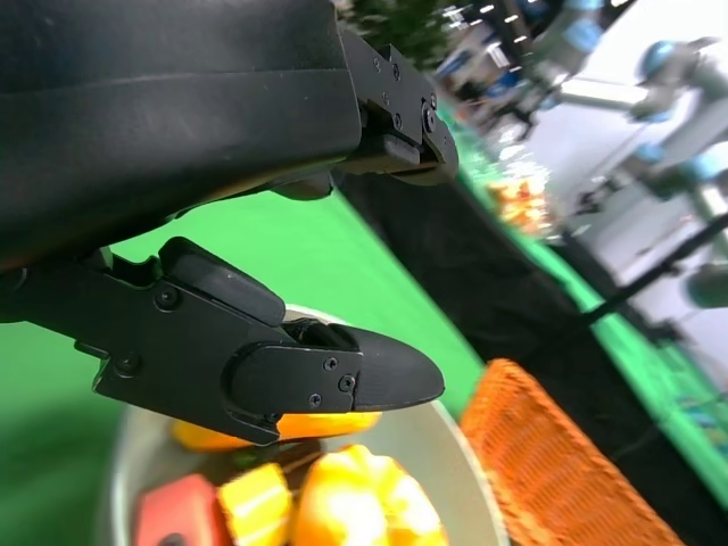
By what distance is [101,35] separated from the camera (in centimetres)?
4.7

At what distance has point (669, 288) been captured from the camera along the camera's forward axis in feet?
5.07

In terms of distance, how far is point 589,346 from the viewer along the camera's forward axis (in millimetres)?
824

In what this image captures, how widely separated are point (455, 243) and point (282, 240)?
0.49 metres

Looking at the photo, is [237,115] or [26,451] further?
[26,451]

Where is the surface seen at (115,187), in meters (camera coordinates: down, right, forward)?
(-0.010, -0.029, 0.049)

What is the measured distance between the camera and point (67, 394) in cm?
23.8

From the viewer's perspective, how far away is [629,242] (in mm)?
1663

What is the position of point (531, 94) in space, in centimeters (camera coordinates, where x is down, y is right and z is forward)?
(-43.3, 38.6, 107.1)

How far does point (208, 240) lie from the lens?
39.9 centimetres

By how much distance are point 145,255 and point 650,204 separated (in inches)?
67.17

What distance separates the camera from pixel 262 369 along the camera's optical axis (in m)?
0.08

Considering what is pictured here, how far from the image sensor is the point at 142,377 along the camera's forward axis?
0.07m

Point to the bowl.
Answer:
[446,435]

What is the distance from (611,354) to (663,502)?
27.3 centimetres

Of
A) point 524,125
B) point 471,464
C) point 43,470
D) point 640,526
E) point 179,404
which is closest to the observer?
point 179,404

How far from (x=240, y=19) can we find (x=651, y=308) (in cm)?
182.2

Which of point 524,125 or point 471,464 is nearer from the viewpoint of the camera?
point 471,464
